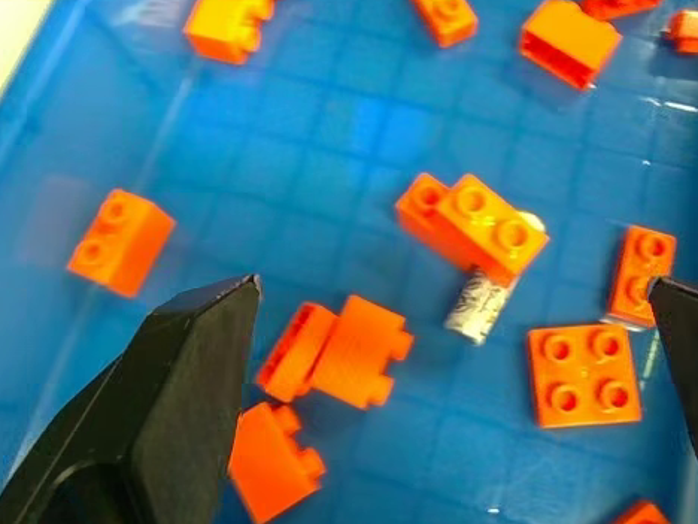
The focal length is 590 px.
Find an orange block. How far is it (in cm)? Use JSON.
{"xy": [118, 250], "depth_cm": 18.8}
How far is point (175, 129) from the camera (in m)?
0.220
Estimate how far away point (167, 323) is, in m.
0.078
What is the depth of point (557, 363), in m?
0.179
